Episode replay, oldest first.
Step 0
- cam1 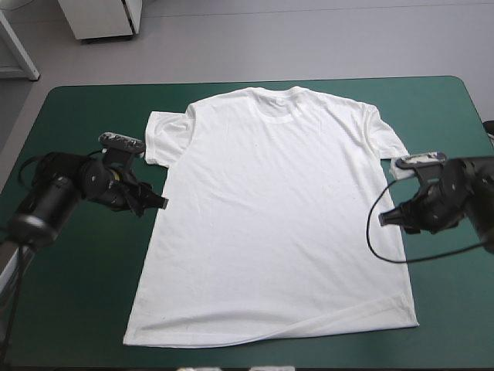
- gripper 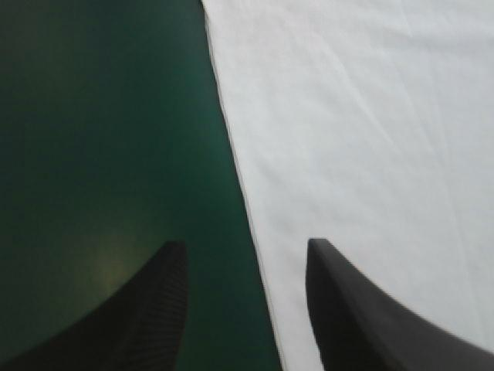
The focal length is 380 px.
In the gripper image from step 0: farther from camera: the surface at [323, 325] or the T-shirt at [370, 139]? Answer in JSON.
{"estimate": "T-shirt at [370, 139]"}
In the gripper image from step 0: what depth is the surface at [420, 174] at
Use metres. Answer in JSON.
{"estimate_m": 0.246}
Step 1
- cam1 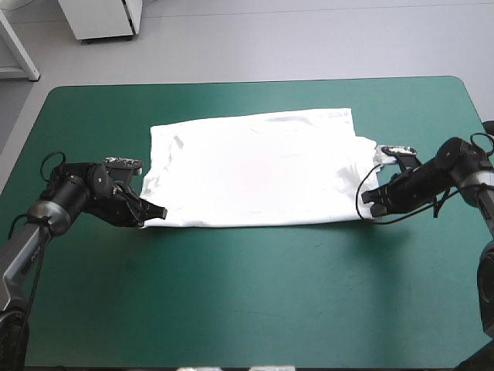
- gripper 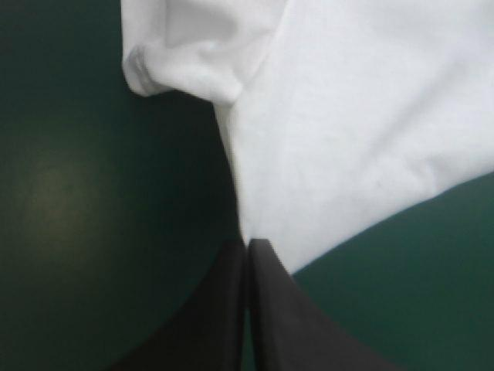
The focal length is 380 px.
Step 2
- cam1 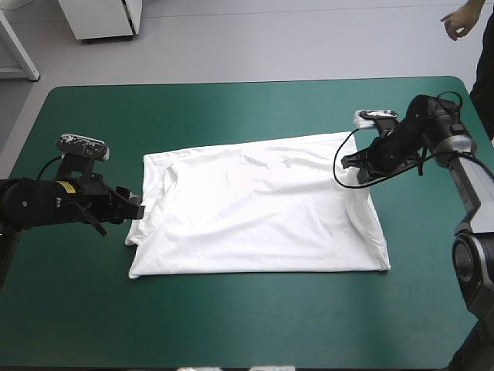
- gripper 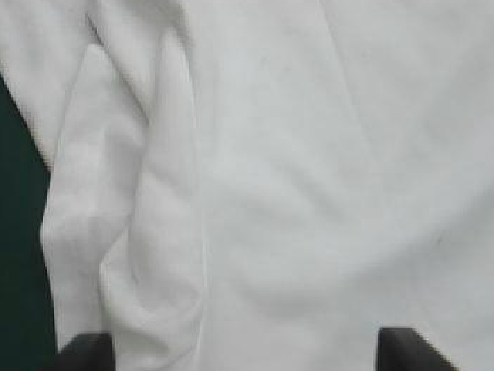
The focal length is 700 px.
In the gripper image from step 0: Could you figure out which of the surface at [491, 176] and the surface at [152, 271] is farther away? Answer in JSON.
{"estimate": "surface at [491, 176]"}
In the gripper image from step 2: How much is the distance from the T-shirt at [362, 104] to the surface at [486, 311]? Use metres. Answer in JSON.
{"estimate_m": 0.116}
